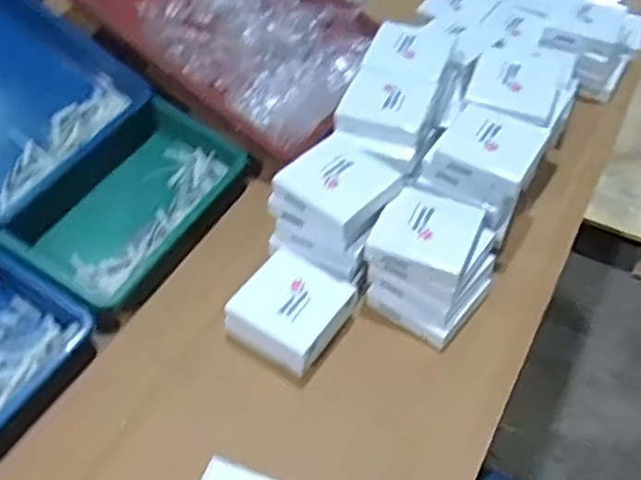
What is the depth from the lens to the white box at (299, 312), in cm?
62.3
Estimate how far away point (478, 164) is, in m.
0.645
